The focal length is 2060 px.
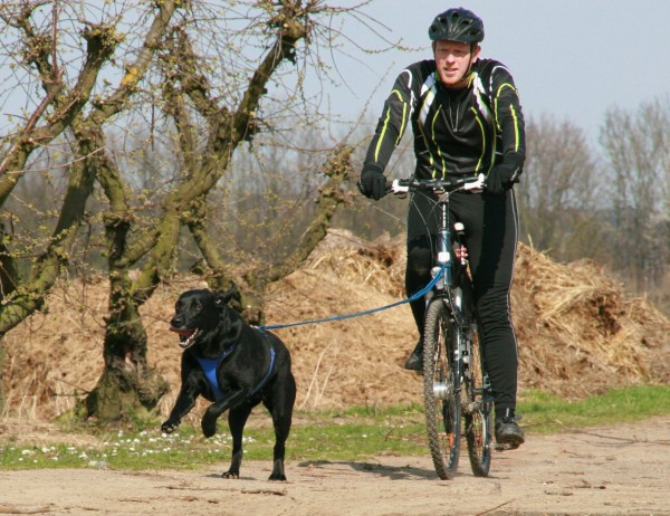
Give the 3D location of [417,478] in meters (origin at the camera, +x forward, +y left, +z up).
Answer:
(12.92, -0.52, -1.39)

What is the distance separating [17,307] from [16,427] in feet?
6.74

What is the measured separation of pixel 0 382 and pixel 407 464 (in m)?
5.50

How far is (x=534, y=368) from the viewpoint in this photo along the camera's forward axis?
3173 centimetres

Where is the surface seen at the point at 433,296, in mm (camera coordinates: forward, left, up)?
(11586, -557, -217)

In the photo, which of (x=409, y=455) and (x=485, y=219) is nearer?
(x=485, y=219)

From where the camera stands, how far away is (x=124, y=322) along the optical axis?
19.6 meters

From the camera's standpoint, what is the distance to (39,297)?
17391mm

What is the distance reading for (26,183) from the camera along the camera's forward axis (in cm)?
2362

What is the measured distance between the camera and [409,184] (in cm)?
1107

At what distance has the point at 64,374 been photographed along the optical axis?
2677 centimetres

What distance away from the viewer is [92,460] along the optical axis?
48.6 ft

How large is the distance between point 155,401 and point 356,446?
383 centimetres

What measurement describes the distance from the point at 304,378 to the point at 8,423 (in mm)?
9046

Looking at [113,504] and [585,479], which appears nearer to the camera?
[113,504]

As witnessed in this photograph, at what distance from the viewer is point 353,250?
3444 centimetres

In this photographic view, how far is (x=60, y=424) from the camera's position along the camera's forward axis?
20625 mm

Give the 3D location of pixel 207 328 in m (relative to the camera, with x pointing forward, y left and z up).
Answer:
(12.20, 0.76, -0.42)

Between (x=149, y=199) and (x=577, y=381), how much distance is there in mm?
14875

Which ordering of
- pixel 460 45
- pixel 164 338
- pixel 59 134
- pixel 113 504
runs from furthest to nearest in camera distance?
pixel 164 338, pixel 59 134, pixel 460 45, pixel 113 504

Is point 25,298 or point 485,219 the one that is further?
point 25,298

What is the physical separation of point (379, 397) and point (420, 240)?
16.2 meters

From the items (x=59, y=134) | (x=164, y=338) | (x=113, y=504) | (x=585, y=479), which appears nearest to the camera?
(x=113, y=504)
